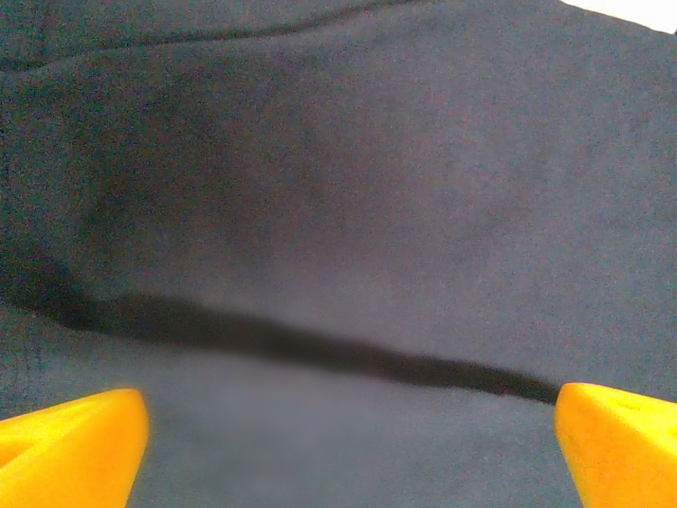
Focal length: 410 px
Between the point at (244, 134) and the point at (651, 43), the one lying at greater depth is the point at (651, 43).
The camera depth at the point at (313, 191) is 18 centimetres.
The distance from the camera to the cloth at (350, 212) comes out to 19 centimetres.
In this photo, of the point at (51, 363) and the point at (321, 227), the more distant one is the point at (321, 227).
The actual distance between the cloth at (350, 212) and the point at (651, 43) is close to 28 centimetres.
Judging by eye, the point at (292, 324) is 17 centimetres from the camera.
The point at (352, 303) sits 18 centimetres from the camera.
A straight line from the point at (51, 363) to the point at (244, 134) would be 11 centimetres long.
